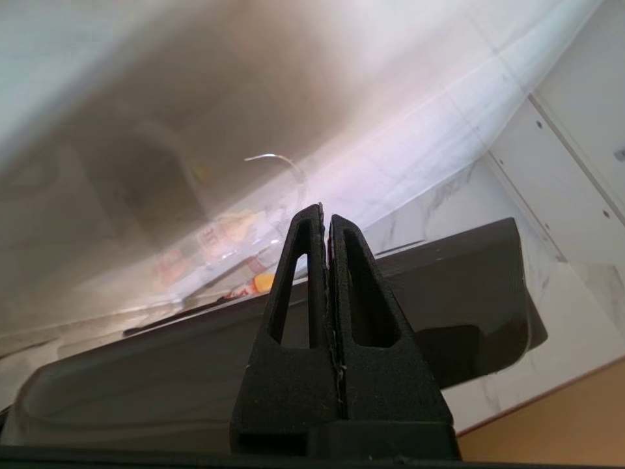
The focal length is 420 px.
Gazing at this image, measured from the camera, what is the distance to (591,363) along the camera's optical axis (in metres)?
0.969

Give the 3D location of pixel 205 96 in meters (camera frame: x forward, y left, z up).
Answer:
(0.241, 0.062, 0.080)

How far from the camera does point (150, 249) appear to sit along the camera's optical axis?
41.6 centimetres

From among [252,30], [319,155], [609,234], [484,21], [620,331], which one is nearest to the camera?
[252,30]

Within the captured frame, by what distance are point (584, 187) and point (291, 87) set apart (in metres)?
0.631

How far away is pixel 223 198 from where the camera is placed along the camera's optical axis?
15.82 inches

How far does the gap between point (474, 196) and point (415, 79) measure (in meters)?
0.748

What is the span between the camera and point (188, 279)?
0.630m

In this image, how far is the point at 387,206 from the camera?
3.310 ft

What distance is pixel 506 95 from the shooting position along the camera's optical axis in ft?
2.060

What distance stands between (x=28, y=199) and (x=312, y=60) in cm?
19.2

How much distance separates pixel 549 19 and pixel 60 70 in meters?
0.444

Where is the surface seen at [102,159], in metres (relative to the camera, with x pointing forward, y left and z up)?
(0.240, 0.124, 0.044)

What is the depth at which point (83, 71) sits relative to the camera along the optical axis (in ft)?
0.587

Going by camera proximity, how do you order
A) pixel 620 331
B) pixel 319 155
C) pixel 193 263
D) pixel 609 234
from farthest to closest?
pixel 620 331, pixel 609 234, pixel 193 263, pixel 319 155

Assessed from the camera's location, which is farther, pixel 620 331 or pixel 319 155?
pixel 620 331

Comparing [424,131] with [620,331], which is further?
[620,331]

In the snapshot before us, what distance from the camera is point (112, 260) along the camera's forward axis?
38.8 centimetres

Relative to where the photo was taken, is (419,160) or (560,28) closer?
(560,28)

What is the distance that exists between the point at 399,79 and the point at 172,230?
25.1 centimetres

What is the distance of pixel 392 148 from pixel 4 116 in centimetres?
46.2

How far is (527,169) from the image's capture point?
2.897ft

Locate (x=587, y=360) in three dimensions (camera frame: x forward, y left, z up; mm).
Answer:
(970, -606, -280)
